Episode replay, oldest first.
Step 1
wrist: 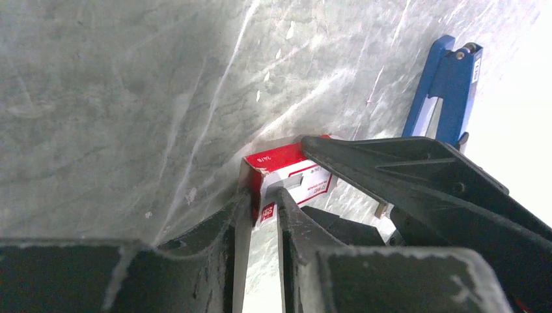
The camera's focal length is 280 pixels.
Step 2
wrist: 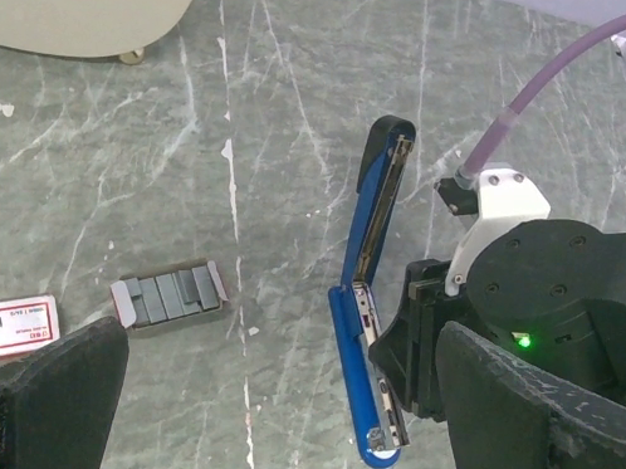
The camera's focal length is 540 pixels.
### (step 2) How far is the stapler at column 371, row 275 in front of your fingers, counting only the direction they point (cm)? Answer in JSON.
{"answer_cm": 20.3}

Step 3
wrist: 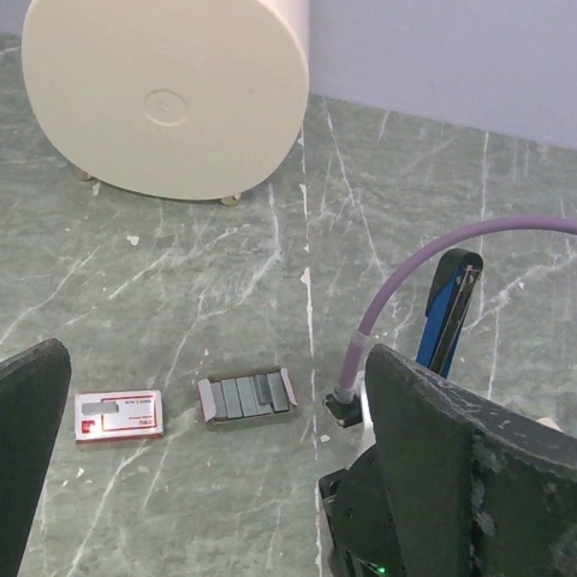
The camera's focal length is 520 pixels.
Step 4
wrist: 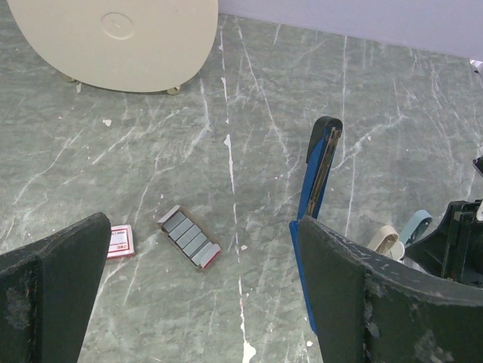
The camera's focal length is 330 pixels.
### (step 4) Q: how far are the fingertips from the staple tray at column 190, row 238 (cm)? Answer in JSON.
{"answer_cm": 27.7}

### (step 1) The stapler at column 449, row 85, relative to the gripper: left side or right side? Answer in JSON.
{"answer": "right"}

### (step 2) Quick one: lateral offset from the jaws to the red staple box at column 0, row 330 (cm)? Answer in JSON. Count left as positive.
{"left_cm": 19.3}

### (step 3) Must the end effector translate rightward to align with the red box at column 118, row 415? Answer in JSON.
{"answer": false}

